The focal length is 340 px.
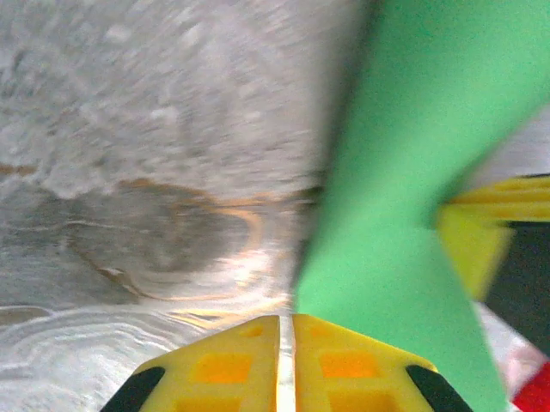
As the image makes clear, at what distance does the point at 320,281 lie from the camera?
0.429 feet

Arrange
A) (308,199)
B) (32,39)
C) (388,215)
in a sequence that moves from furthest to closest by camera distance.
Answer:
(388,215) → (308,199) → (32,39)

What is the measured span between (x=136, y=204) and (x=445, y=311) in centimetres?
18.9

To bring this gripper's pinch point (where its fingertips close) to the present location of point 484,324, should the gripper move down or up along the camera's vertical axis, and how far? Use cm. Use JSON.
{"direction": "down", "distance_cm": 5.1}

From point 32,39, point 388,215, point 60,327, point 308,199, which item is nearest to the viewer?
point 32,39

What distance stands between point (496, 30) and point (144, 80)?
0.133 meters

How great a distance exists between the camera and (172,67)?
77 millimetres

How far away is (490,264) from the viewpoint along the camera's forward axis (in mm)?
126

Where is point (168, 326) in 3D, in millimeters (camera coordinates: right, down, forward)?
(-34, 37, 102)

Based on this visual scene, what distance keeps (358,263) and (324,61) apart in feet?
0.263

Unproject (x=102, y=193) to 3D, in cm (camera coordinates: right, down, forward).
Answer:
(-4.2, -0.3, 7.9)

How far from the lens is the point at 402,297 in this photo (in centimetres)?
16.7

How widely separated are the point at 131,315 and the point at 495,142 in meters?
0.172

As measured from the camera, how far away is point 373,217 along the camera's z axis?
13.3cm

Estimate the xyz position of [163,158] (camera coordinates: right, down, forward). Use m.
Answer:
(-0.029, -0.012, 0.084)

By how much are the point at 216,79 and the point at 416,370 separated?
7.7cm

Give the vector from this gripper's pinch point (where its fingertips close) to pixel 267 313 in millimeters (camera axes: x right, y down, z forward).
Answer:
(-6, 4, 30)

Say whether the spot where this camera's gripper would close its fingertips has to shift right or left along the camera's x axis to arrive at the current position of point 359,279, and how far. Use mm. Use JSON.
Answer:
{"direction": "right", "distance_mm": 33}

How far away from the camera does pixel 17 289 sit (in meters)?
0.077

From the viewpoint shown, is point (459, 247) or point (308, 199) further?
point (459, 247)

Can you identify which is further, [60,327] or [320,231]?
[320,231]

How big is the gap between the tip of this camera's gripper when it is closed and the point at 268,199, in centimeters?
3.9

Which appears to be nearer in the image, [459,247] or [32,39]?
[32,39]

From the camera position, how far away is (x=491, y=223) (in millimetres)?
123

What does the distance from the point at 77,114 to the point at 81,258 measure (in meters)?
0.035

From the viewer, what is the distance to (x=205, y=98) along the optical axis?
0.084 metres

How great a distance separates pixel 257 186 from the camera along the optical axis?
0.330 ft
